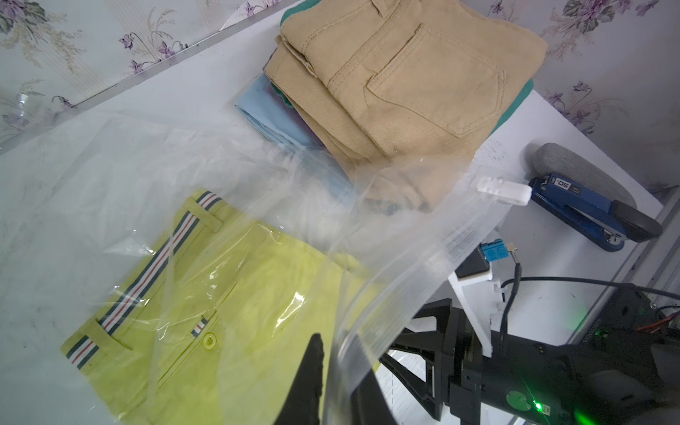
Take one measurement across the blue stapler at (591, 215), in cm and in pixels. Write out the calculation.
Real size ≈ 6.1 cm
Edges: (583, 234), (601, 195)
Size in the image = √((601 - 583)² + (234 - 195)²) = 43 px
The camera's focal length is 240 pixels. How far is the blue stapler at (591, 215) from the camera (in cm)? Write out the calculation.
Distance from the camera = focal length · real size / size in the image = 240 · 6.1 / 43 = 34.0 cm
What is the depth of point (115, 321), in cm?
28.9
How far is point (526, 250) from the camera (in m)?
0.365
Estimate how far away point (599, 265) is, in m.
0.368
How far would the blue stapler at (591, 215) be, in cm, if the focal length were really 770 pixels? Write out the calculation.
Distance from the camera = focal length · real size / size in the image = 770 · 6.1 / 43 = 109.2 cm
